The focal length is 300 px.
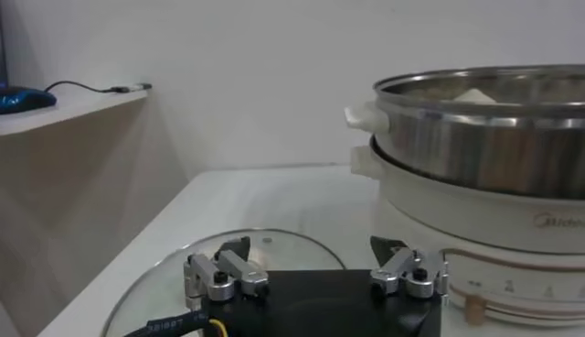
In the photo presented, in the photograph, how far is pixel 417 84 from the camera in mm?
440

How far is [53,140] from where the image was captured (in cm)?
77.0

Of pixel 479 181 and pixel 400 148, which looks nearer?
pixel 479 181

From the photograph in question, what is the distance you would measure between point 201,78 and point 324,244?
0.473 meters

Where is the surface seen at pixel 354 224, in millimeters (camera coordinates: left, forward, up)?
(-94, 483, -85)

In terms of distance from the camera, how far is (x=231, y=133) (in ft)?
2.367

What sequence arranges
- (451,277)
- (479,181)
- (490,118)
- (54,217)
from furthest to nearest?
1. (54,217)
2. (451,277)
3. (479,181)
4. (490,118)

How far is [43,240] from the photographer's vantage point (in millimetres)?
898

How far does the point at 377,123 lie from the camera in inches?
12.81

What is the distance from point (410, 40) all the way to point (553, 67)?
0.871 ft

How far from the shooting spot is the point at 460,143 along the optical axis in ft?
0.822

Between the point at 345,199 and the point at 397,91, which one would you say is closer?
the point at 397,91

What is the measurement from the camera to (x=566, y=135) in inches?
8.30

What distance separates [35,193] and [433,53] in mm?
1085

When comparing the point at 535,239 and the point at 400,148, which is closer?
the point at 535,239

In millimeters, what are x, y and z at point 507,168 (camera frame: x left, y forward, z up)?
(-168, 235, 3)

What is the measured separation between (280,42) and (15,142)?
74.3 centimetres

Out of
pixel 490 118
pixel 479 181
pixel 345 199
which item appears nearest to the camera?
pixel 490 118

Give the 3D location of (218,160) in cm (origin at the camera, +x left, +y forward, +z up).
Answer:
(19.3, 75.0, 2.7)

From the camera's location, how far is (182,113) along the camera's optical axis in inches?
28.16

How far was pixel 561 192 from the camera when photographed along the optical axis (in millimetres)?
225

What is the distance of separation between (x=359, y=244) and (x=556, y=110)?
0.287 meters

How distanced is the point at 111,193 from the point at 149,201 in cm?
11.0
